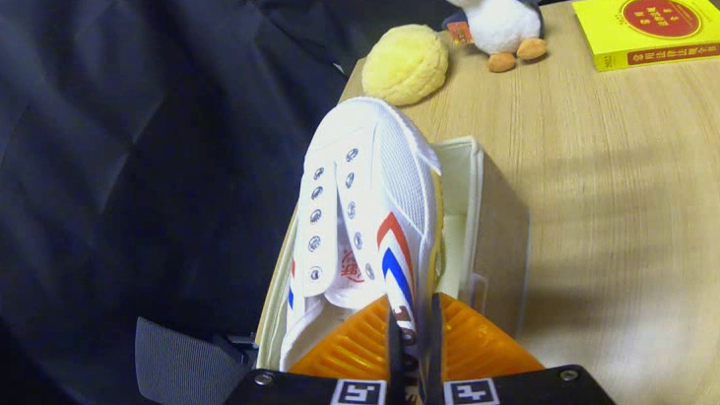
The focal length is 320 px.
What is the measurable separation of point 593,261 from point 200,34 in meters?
1.105

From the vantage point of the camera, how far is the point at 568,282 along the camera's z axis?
0.280m

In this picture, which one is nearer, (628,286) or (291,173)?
(628,286)

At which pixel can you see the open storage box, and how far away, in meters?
(497, 230), 0.234 meters

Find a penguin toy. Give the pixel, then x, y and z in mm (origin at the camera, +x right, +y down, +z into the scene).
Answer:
(492, 11), at (192, -330, 376)

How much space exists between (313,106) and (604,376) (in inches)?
42.65

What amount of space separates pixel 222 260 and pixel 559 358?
3.138ft

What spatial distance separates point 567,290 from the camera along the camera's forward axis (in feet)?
0.910

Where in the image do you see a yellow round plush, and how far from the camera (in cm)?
(406, 64), 47.4 cm

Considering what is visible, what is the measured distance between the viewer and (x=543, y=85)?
38.8cm

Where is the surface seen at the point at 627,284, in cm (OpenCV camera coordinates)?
(26.1, 10.8, 23.4)

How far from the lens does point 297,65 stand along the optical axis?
0.955 meters

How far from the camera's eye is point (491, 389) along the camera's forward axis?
66 millimetres

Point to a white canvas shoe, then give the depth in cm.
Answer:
(364, 190), 15.3 cm

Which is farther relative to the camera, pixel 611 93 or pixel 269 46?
pixel 269 46

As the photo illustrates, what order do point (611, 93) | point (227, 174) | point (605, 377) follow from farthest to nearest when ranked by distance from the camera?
point (227, 174), point (611, 93), point (605, 377)

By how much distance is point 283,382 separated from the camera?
76mm

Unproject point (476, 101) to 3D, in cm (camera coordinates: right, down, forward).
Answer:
(18.0, -18.0, 46.0)

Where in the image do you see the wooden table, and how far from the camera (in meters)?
(689, 190), 0.206 meters

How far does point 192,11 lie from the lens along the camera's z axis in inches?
28.46

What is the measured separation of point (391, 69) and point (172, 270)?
88.3cm

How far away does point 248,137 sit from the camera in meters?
0.972

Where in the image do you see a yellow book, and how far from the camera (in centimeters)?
(657, 28), 23.5 centimeters
